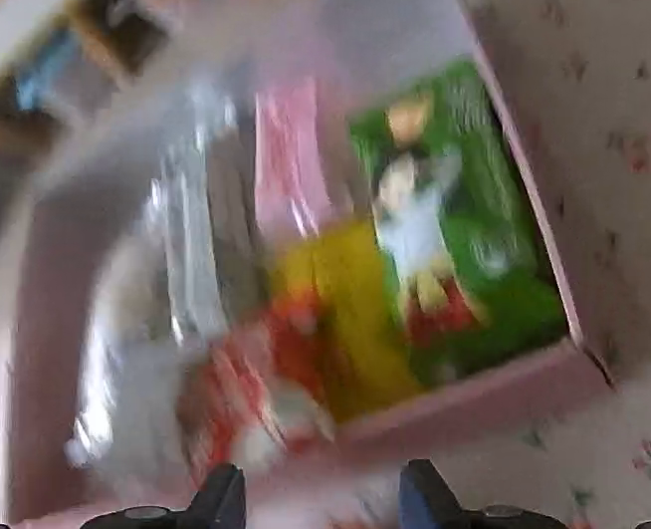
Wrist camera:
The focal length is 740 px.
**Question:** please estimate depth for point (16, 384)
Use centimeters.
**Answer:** The camera sees point (16, 384) at a depth of 32.8 centimetres.

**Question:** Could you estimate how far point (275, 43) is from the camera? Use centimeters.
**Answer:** From the lens, point (275, 43) is about 33.3 centimetres away.

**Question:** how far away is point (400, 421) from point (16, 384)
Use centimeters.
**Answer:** Going straight from point (16, 384) to point (400, 421) covers 21.0 centimetres.

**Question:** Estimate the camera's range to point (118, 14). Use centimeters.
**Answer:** The depth of point (118, 14) is 104.4 centimetres.

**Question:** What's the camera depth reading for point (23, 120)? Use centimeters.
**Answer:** Looking through the camera, point (23, 120) is about 122.4 centimetres away.

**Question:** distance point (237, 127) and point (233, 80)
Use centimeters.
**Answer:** The distance of point (237, 127) from point (233, 80) is about 2.3 centimetres.

